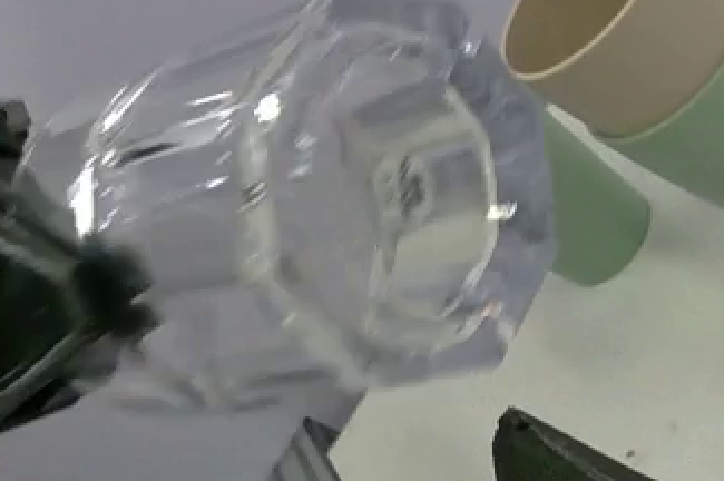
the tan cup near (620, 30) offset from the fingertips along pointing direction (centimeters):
19.1
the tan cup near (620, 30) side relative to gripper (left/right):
right
